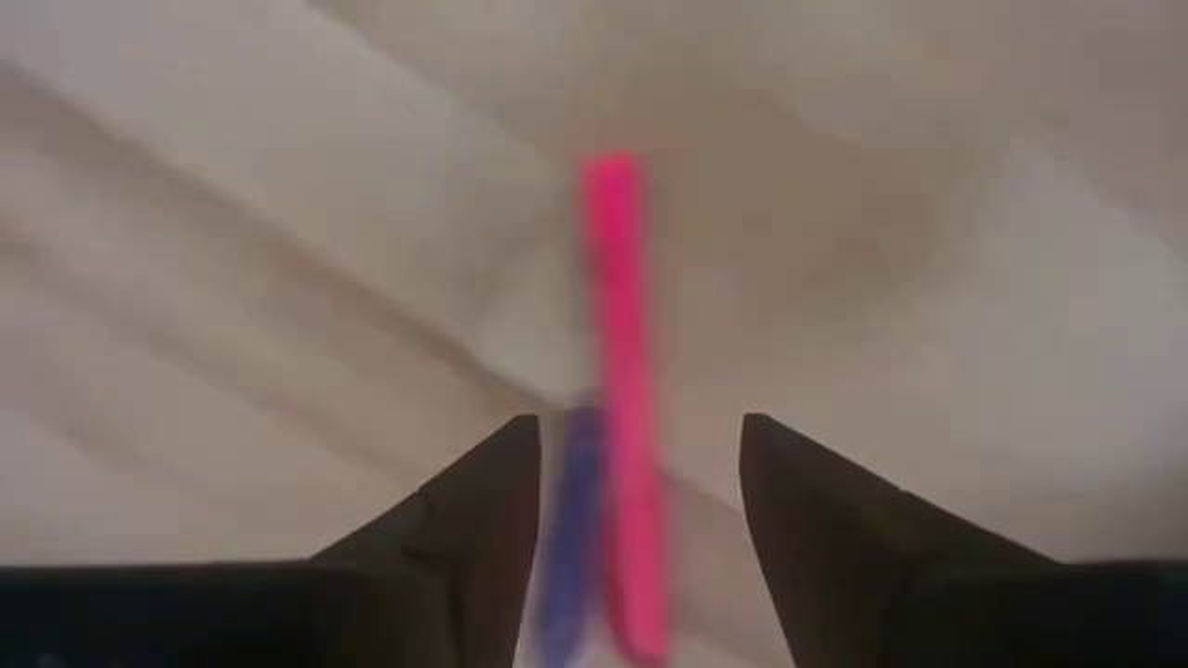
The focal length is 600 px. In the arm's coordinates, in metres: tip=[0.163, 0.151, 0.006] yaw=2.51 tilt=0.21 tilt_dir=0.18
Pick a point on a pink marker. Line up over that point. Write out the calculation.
Pink marker: pixel (617, 379)
Going straight down, the gripper lands at: (655, 365)
Offset right in the image ≈ -0.008 m
Offset up in the image ≈ -0.004 m
Image right, in the arm's axes = (cos(yaw), sin(yaw)) = (cos(2.51), sin(2.51)) = (-0.807, 0.590)
Image up, in the arm's axes = (-sin(yaw), cos(yaw)) = (-0.590, -0.807)
Move = offset right · image right + offset up · image up = -0.008 · (-0.807, 0.590) + (-0.004) · (-0.590, -0.807) = (0.009, -0.001) m
New position = tip + move = (0.163, 0.151) + (0.009, -0.001) = (0.172, 0.150) m
Distance to move = √(0.009² + (-0.001)²) = 0.009 m
Lined up before the move (within 0.02 m)? 0.009 < 0.02, so yes
